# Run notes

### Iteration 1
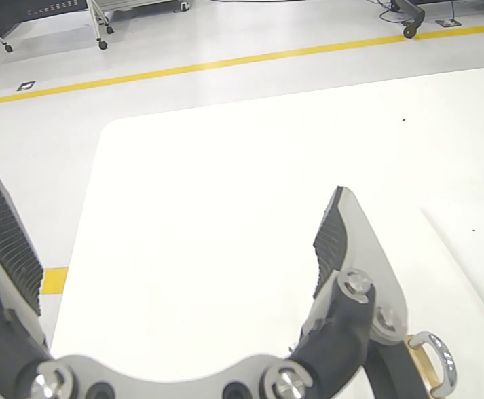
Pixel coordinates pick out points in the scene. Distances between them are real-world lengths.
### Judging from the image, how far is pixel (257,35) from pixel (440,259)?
Approximately 7.6 ft.

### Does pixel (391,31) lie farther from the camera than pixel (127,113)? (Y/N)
Y.

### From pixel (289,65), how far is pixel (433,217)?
Approximately 6.0 ft.

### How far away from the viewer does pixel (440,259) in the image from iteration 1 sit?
Approximately 1.1 ft.


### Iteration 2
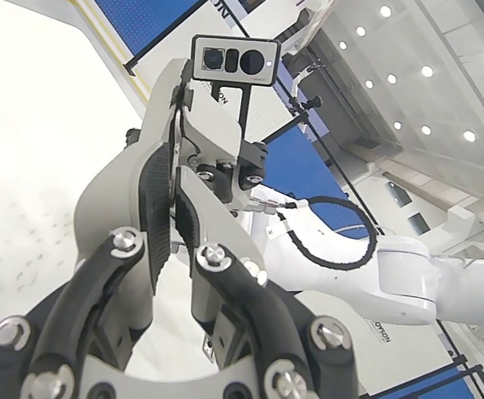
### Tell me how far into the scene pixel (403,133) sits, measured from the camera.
Approximately 22.8 ft.


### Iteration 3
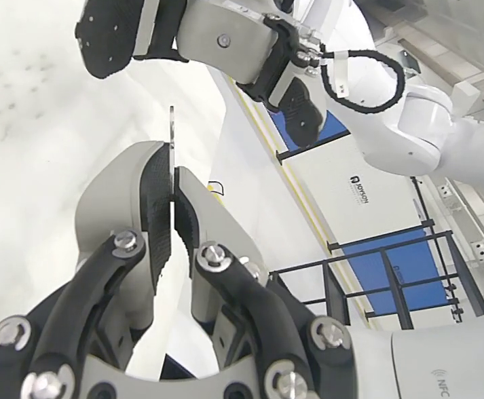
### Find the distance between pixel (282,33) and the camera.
Approximately 0.6 ft.

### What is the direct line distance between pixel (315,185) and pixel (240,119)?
Approximately 4.4 ft.

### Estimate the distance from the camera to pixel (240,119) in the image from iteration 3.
Approximately 10.1 ft.

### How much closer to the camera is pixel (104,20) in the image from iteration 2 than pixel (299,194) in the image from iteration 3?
4.0 ft.

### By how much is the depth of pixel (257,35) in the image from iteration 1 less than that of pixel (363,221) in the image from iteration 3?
6.1 ft.

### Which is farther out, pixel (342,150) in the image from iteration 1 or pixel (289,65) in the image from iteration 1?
Pixel (289,65) in the image from iteration 1.

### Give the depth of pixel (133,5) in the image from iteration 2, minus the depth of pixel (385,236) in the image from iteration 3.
-4.6 ft.

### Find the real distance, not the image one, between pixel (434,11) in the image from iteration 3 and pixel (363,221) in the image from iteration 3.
Approximately 14.9 ft.

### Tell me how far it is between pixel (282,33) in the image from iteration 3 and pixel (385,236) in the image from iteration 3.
Approximately 14.1 ft.

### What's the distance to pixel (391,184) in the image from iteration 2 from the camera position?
Approximately 21.3 ft.

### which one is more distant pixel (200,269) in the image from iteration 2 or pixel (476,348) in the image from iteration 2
Pixel (476,348) in the image from iteration 2.

